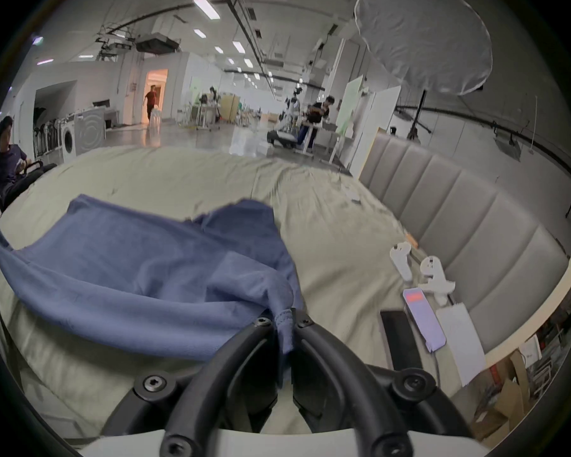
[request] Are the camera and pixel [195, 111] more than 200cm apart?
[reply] Yes
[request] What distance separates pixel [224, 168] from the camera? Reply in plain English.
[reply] The distance between the camera and pixel [224, 168] comes out to 70.1cm.
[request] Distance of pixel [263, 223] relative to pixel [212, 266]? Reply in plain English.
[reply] The estimated distance from pixel [263, 223] to pixel [212, 266] is 16.3cm.
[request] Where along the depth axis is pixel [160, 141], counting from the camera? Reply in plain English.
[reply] The camera sees pixel [160, 141] at a depth of 302.9cm.
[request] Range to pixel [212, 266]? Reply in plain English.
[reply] From the lens, pixel [212, 266] is about 29.1cm away.
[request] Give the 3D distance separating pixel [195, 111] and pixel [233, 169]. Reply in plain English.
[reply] Straight-line distance, pixel [195, 111] to pixel [233, 169]: 642.1cm.
